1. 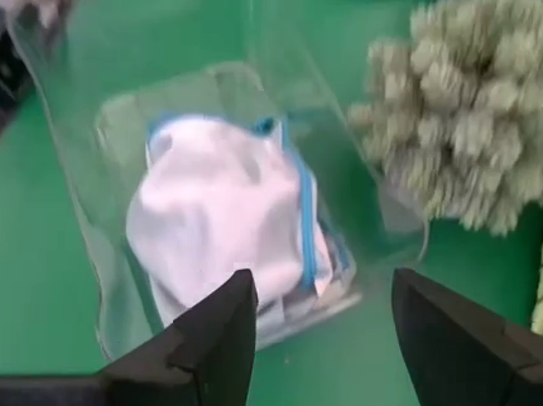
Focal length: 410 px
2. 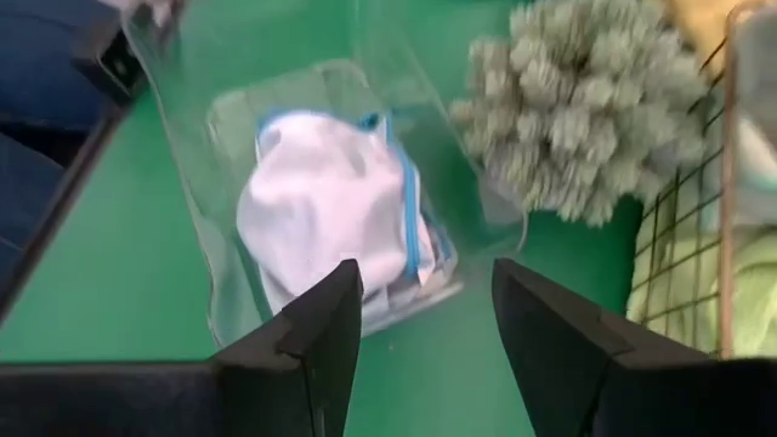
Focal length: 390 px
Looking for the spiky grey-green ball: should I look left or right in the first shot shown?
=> right
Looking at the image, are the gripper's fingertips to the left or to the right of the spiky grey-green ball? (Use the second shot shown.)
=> left
